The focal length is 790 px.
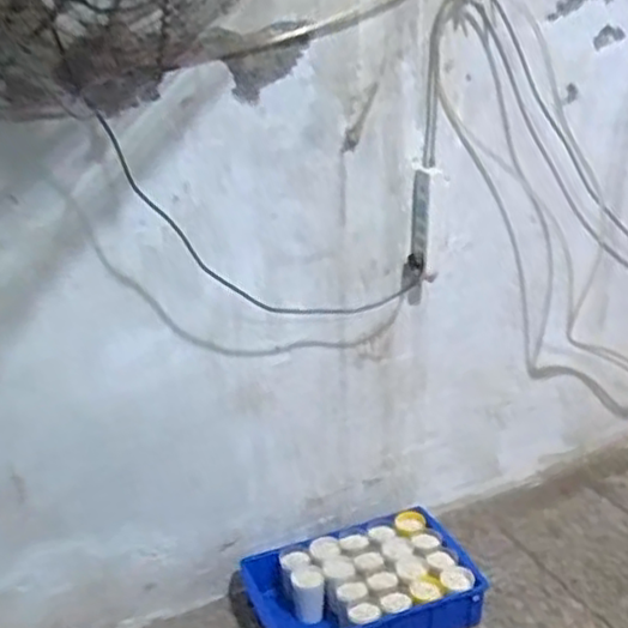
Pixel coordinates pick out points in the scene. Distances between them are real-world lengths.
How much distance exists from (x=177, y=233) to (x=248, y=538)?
611 millimetres

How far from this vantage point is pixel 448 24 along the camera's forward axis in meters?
1.31

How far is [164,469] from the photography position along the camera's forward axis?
1.35m

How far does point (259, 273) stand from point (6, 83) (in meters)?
0.50

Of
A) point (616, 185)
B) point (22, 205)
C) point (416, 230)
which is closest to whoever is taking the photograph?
point (22, 205)

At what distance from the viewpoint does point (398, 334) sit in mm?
1471

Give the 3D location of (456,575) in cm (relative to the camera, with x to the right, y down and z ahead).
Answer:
(25.9, 47.6, 136.7)

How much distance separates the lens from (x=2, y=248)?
3.669ft

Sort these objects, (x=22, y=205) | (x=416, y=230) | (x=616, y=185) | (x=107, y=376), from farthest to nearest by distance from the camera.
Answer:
1. (x=616, y=185)
2. (x=416, y=230)
3. (x=107, y=376)
4. (x=22, y=205)

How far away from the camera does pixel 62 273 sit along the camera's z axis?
1.17 metres

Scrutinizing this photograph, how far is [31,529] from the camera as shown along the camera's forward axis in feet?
4.13

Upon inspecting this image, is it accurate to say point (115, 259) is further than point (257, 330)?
No

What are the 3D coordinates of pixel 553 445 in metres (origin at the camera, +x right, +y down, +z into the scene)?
(0.542, 0.298, 1.737)

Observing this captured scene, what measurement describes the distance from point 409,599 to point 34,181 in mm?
887

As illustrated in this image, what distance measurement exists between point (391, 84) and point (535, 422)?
78.0 cm

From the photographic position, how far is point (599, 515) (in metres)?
1.59

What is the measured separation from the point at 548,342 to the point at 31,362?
99.3cm

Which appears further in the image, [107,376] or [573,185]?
[573,185]

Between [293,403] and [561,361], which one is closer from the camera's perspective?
[293,403]

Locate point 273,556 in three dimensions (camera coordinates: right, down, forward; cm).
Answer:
(-7.6, 46.2, 144.6)

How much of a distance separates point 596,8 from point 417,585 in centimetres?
103.5

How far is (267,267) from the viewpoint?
1300 millimetres

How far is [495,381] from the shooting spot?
1.61 meters
